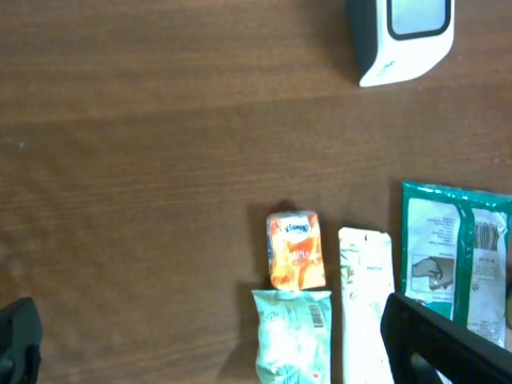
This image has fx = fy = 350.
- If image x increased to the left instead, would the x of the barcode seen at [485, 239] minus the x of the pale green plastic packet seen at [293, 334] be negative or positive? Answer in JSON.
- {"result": "negative"}
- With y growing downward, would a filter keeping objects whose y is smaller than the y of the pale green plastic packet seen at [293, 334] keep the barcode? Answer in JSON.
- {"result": "yes"}
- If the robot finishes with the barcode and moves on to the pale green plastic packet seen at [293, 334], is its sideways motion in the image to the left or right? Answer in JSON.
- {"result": "left"}
